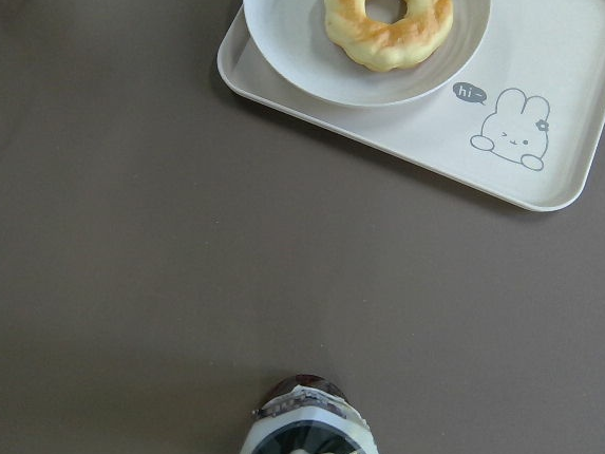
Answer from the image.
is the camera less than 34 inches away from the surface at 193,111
Yep
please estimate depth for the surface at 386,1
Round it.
It's about 16 inches away.
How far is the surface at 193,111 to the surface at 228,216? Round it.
It comes to 4 inches.
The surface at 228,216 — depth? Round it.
15 inches from the camera.
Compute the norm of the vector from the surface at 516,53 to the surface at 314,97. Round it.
About 7 inches, straight-line.
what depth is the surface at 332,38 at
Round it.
The depth is 15 inches.
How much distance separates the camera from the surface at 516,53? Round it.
Somewhere near 16 inches.
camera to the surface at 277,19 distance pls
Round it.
Approximately 16 inches.
